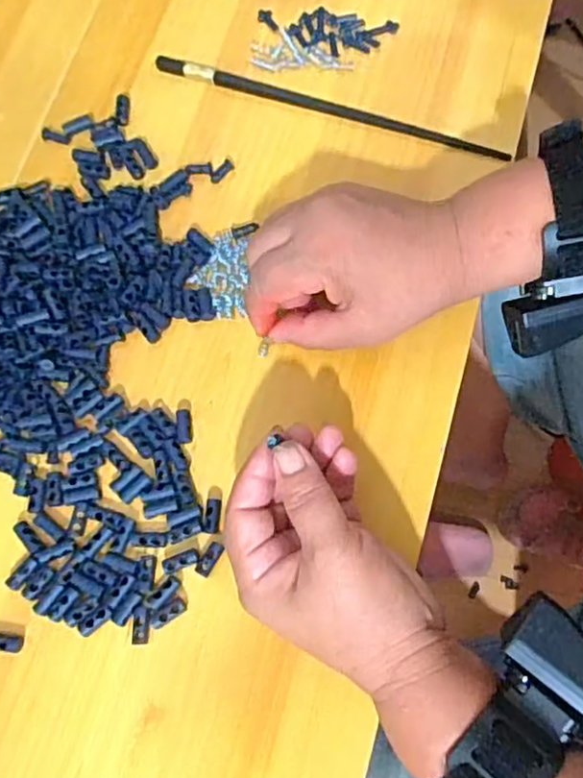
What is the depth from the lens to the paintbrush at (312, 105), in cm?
38.7
